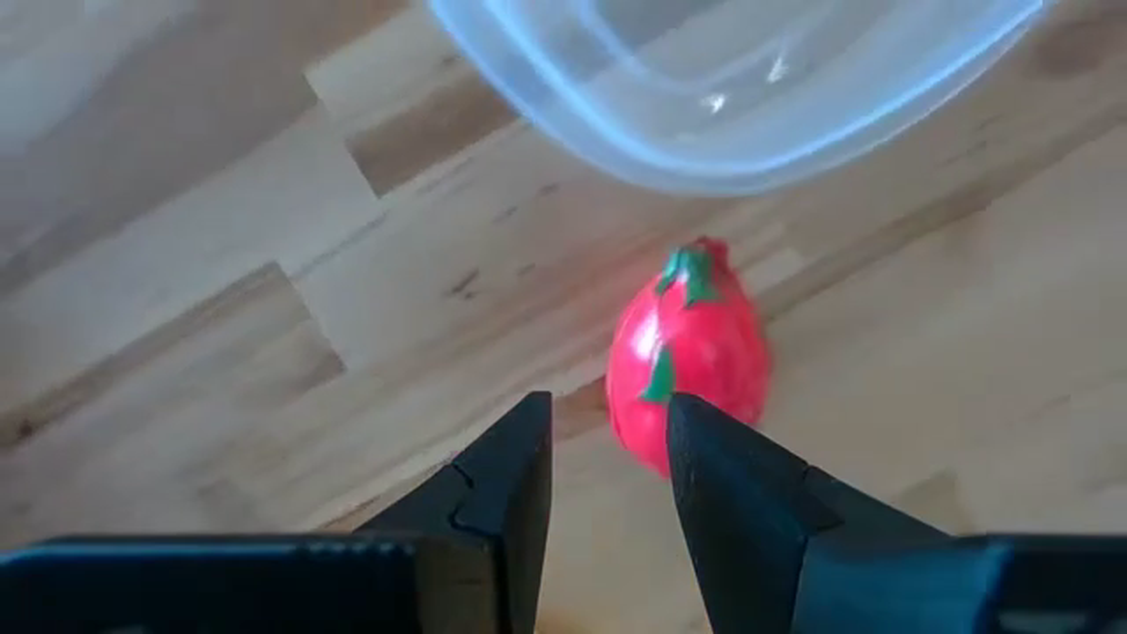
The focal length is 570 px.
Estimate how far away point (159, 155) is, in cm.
17.6
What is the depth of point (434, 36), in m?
0.174
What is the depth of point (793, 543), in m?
0.061
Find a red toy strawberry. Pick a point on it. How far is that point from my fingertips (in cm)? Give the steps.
Where the fingertips would meet: at (621, 422), depth ≈ 11.0 cm
Red toy strawberry: at (689, 367), depth ≈ 15.2 cm
Forward = object depth − fingertip depth = 15.2 − 11.0 = 4.2 cm
Right of the fingertips ≈ 2.2 cm
Down from the fingertips ≈ -0.7 cm
Straight-line distance = √(forward² + right² + down²) = √(4.2² + 2.2² + (-0.7)²) = 4.8 cm
